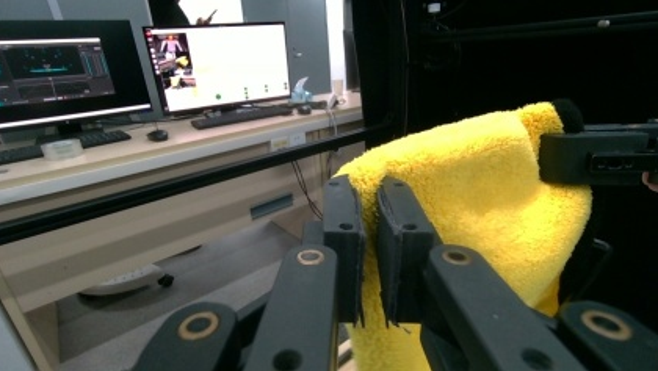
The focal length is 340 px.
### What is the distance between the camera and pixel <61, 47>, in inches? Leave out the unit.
48.7

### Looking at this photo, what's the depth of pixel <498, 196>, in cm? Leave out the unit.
15.9

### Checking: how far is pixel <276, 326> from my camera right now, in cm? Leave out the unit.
5.4

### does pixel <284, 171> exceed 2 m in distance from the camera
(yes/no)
no

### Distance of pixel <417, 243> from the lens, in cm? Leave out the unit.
7.9

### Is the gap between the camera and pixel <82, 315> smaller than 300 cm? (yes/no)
yes

